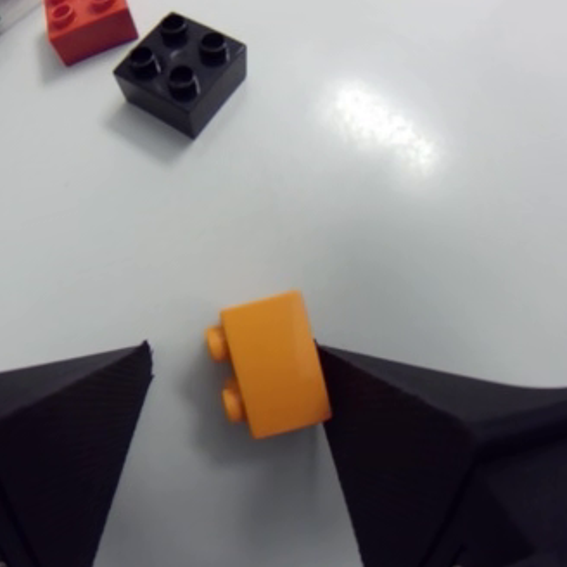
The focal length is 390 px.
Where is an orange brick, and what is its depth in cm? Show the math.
Pixel: (272, 365)
Endpoints: (233, 376), (316, 354)
Size in the image = √((316 − 233)² + (376 − 354)²) = 86 px
Physical size ≈ 2.0 cm
Depth = focal length × physical size / size in the image = 390 × 2.0 / 86 = 9.1 cm
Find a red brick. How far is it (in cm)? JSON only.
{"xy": [90, 11], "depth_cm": 11.8}
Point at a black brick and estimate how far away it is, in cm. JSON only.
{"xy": [182, 70], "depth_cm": 10.9}
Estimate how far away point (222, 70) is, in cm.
11.3
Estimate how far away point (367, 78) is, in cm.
13.0
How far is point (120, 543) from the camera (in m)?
0.105
